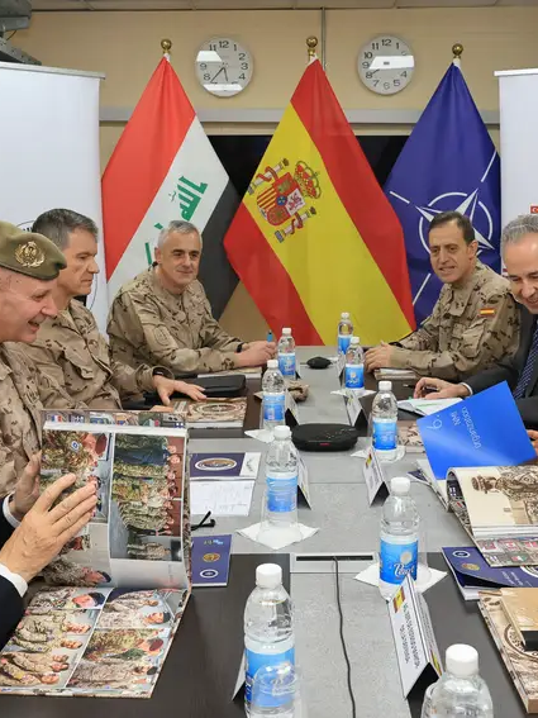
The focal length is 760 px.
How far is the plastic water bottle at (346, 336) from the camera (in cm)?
388.3
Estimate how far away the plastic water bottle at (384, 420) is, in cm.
227.0
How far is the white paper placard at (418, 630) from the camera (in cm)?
118.5
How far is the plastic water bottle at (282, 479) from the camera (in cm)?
178.3
